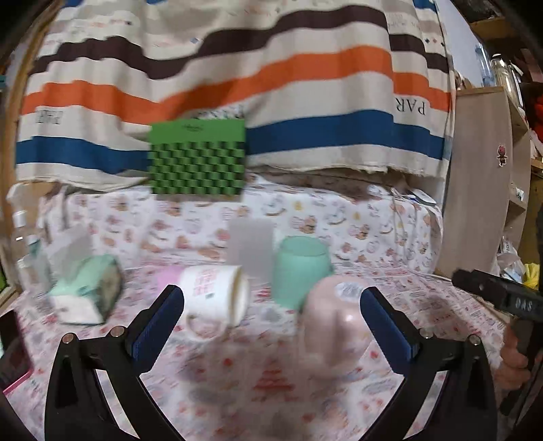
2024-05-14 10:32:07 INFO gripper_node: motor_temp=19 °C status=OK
State how much farther from the camera the striped curtain at pixel (237, 74) is than the printed cloth at pixel (271, 389). 20.8 centimeters more distance.
Any idea how far the glossy pink cup at pixel (335, 325) is from the printed cloth at pixel (271, 389)? roughly 9.6 centimeters
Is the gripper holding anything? no, it's empty
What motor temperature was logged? 19 °C
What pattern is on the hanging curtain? wavy horizontal stripes
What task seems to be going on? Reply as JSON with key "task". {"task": "reaching for cups on a table"}
